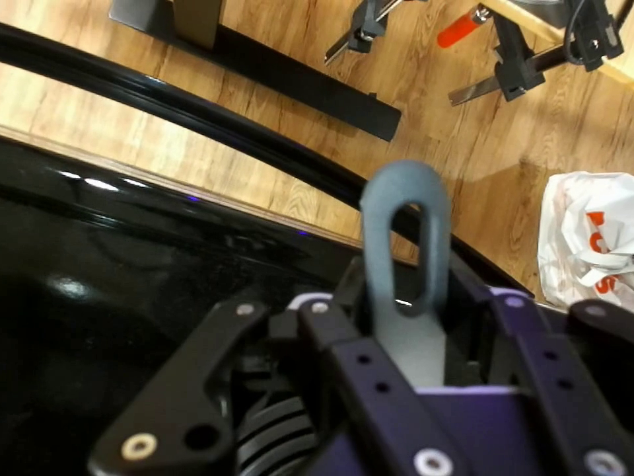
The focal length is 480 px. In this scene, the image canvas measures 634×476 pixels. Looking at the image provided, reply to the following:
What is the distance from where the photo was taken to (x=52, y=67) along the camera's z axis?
0.995 ft

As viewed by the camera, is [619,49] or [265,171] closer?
[619,49]

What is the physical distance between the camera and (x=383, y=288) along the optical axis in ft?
0.496

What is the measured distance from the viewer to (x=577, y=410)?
0.080m

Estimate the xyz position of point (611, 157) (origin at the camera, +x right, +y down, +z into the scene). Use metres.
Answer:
(0.880, -0.242, 1.451)

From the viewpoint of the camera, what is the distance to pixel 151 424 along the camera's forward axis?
8.5cm

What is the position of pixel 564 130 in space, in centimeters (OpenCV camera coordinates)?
(71.5, -31.0, 139.8)

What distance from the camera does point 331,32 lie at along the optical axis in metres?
1.192

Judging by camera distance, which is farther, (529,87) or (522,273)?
(522,273)

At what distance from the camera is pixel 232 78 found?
3.751 ft

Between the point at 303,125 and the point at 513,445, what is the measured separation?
115.8 centimetres

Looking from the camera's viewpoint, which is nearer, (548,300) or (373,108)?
(373,108)

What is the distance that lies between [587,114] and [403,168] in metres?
1.518

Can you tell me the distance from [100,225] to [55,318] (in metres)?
0.053

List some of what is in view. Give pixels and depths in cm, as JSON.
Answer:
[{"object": "handle", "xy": [409, 350], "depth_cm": 15.5}]

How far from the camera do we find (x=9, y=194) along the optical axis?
0.768 feet

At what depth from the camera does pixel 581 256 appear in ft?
3.897
